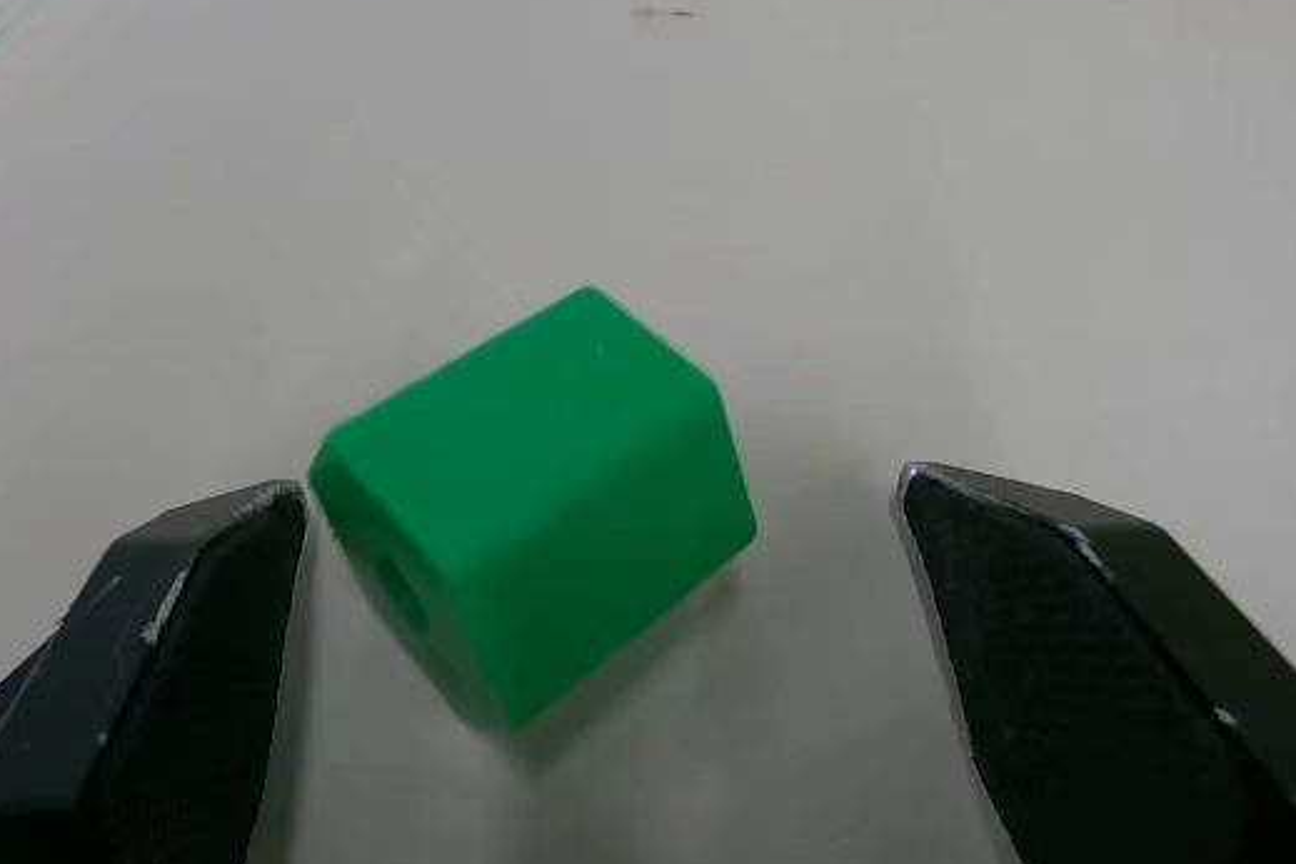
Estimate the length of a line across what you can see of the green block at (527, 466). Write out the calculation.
Physical span ≈ 3.0 cm
Endpoints: (464, 356), (631, 646)
Span in the image = sqrt((631 - 464)^2 + (646 - 356)^2) = 335 px
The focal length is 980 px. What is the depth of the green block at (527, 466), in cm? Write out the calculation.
Depth = focal length * physical span / span in the image = 980 * 3.0 / 335 = 8.8 cm
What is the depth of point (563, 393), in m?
0.09
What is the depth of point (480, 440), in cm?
8.4
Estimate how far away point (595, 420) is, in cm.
8.5
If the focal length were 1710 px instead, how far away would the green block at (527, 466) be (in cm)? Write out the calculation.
Depth = focal length * physical span / span in the image = 1710 * 3.0 / 335 = 15.3 cm
